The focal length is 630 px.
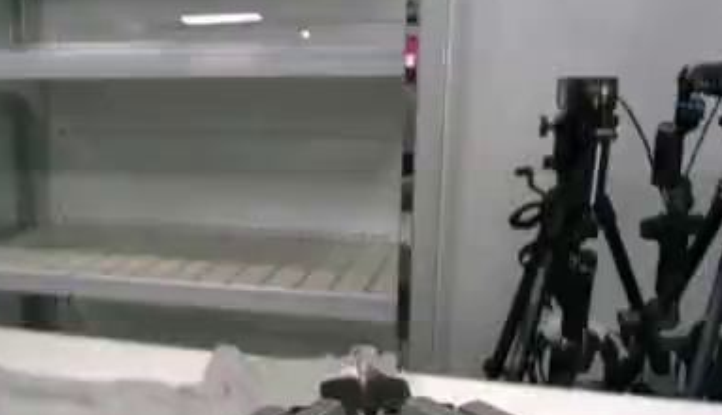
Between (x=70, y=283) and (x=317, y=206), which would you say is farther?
(x=317, y=206)

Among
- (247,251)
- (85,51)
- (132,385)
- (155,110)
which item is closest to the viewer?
(132,385)

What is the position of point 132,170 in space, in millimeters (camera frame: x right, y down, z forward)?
(-513, -81, 1399)

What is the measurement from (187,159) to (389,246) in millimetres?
488

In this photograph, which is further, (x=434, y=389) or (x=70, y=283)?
(x=70, y=283)

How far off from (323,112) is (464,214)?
0.389 meters

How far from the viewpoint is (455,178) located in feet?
4.587

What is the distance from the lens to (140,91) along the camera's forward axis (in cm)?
136.8

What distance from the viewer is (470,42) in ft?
4.538

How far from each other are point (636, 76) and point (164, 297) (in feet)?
3.459

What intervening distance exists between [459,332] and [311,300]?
22.59 inches

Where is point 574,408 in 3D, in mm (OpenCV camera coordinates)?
(172, 162, 495)

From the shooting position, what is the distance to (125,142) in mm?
1392

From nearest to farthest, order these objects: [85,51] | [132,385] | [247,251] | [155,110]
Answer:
[132,385]
[85,51]
[247,251]
[155,110]

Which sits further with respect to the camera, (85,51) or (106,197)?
(106,197)

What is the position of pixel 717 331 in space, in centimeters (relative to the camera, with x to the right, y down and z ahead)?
(54.8, 19.0, 95.3)

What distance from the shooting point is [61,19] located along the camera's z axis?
1409 millimetres

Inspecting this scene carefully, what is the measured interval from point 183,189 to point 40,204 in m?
0.367

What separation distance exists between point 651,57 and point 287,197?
0.819 m

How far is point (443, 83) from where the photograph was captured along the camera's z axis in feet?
4.086

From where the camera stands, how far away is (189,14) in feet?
4.431

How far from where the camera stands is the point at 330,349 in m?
1.330

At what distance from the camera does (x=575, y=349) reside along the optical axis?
0.917 meters
